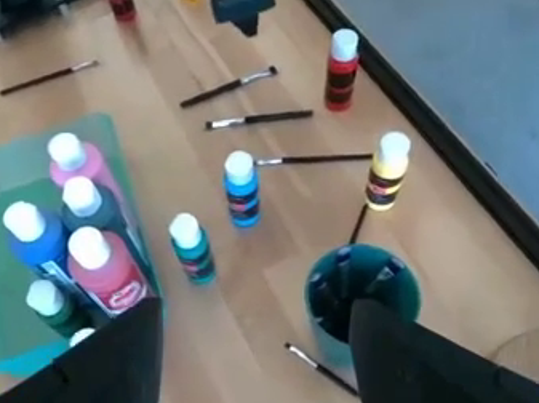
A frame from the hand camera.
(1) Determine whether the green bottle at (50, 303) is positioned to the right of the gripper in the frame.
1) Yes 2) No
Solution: 2)
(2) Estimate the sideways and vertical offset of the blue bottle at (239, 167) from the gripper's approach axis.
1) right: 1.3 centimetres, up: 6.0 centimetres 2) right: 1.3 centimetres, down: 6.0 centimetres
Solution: 2)
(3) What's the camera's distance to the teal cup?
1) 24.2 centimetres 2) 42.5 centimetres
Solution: 2)
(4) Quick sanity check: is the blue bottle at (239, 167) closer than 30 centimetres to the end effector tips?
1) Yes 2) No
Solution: 2)
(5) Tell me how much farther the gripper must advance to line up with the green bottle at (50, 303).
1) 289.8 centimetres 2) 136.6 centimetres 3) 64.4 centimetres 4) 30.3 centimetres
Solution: 4)
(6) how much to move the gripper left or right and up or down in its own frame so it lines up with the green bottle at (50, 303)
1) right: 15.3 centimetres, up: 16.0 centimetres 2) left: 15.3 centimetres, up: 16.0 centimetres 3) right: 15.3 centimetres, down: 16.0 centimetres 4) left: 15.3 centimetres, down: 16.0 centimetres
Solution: 4)
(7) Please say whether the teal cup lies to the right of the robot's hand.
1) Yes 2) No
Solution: 1)
